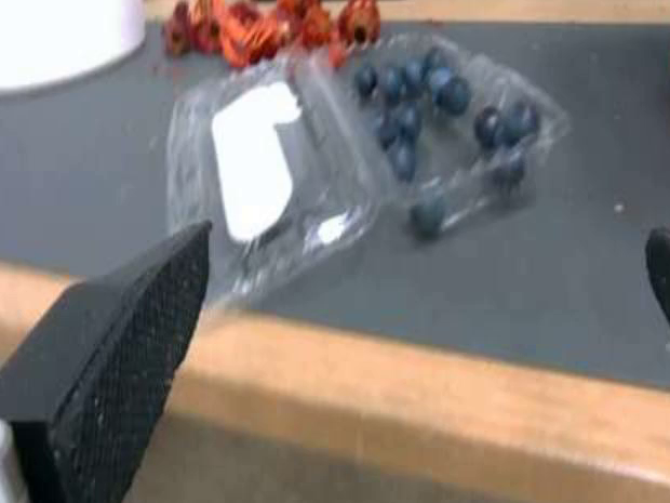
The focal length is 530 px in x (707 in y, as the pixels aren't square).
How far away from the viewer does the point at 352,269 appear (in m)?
0.26

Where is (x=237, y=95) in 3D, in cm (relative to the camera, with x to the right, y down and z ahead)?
(-6.6, -8.0, 36.3)

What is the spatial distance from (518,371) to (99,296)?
15.9 centimetres

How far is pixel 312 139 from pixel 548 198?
135 millimetres

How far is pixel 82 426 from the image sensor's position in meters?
0.08

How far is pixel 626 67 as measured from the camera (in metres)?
0.41

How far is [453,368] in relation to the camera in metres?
0.21

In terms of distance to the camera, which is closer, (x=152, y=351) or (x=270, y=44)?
(x=152, y=351)

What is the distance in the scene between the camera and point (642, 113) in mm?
344

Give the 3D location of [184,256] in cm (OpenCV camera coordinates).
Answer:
(-3.0, 0.1, 10.9)

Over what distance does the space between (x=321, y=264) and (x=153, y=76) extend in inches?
13.06

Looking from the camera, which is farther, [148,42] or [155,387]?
[148,42]

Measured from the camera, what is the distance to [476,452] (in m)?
0.19

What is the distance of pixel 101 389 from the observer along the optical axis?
8.0 centimetres

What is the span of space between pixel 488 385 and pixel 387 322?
0.166ft

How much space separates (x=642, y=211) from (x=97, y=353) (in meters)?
0.27

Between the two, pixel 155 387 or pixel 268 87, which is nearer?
pixel 155 387

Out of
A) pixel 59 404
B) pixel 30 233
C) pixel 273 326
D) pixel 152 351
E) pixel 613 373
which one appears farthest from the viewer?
pixel 30 233

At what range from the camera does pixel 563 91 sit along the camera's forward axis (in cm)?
38.4

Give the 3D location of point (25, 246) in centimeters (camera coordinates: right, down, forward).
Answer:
(-17.7, -0.3, 31.9)

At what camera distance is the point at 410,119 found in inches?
13.18

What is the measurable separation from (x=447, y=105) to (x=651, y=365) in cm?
18.7

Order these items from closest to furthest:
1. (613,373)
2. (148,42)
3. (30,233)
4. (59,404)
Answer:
1. (59,404)
2. (613,373)
3. (30,233)
4. (148,42)
